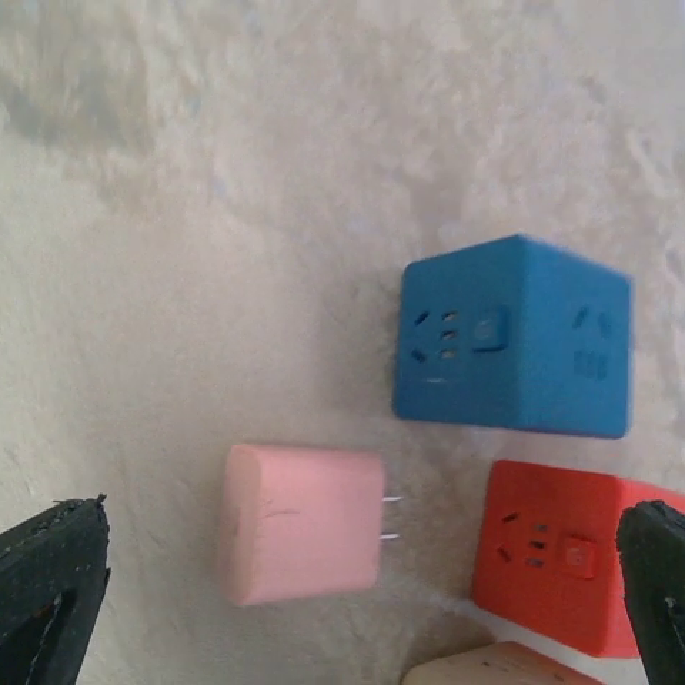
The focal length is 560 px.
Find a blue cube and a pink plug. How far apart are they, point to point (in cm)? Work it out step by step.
Blue cube: pixel (514, 324), depth ≈ 16.5 cm
Pink plug: pixel (301, 513), depth ≈ 15.4 cm
Offset in the image plane ≈ 8.1 cm
Depth offset = 16.5 - 15.4 = 1.1 cm
Total distance = √(offset in the image plane² + depth offset²) = √(8.1² + 1.1²) = 8.2 cm
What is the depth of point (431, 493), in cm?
21.7
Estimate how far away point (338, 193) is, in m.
0.20
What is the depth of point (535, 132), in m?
0.27
